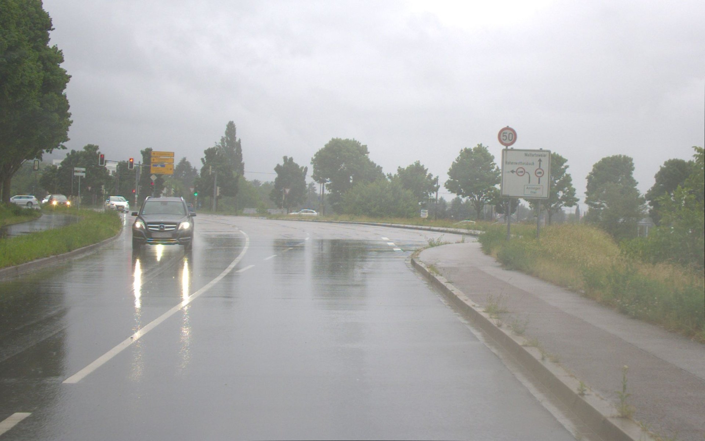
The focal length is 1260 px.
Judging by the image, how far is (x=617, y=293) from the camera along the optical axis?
18127 millimetres

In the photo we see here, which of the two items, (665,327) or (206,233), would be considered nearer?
(665,327)

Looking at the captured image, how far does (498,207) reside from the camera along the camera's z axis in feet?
129

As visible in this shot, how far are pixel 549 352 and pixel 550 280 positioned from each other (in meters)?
11.6

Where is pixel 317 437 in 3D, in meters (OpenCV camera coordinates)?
(-0.22, 1.49, 8.52)

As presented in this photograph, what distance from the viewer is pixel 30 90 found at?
161 feet

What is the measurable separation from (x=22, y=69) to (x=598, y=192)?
21.9 m

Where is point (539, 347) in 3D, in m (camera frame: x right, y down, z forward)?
(1.85, 1.27, 12.28)

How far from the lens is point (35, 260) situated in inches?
1061

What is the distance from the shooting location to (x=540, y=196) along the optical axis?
38957 mm

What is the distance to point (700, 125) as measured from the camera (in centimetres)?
3799

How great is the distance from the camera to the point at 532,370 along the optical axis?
468 inches

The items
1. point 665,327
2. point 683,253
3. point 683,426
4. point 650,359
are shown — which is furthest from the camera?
point 683,253

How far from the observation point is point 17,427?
28.3 feet

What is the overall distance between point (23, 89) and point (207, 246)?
12.1 metres

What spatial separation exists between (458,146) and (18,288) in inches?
691

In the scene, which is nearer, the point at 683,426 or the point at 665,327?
the point at 683,426

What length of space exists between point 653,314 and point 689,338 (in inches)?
70.7

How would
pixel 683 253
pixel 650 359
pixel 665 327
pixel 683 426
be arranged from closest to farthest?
pixel 683 426, pixel 650 359, pixel 665 327, pixel 683 253

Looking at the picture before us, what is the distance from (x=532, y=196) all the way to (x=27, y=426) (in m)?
31.4

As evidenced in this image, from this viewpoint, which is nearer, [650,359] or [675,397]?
[675,397]

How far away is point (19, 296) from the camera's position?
84.5ft

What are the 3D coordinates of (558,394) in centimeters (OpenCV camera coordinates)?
(171, 145, 1033)
